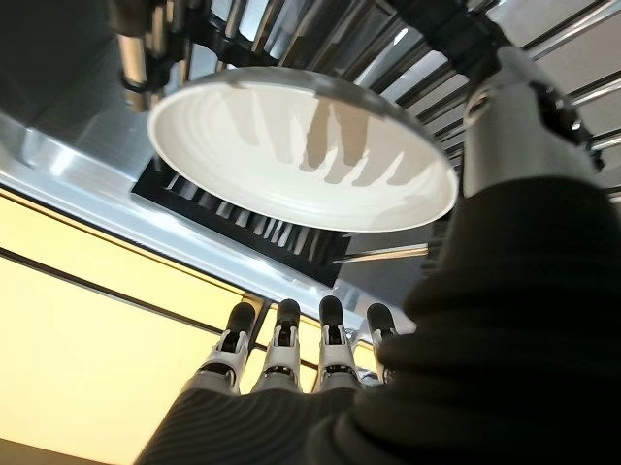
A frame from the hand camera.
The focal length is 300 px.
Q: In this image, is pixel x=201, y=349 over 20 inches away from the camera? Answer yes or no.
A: No.
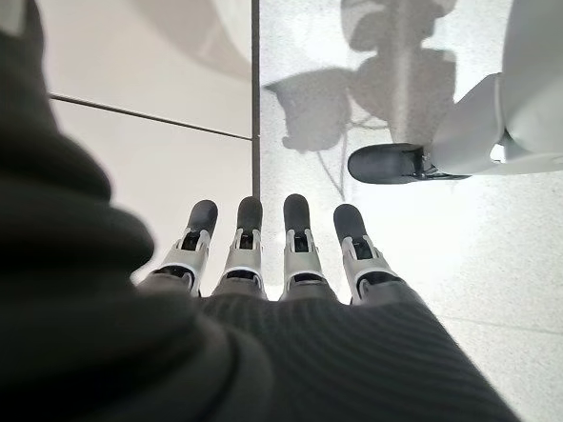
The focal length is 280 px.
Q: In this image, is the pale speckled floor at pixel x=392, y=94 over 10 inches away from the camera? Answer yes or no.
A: Yes.
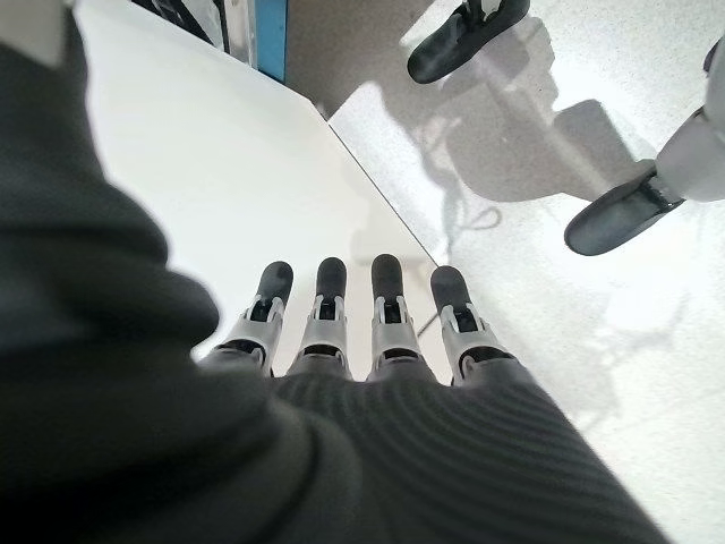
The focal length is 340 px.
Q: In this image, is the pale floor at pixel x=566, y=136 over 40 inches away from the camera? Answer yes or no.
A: No.
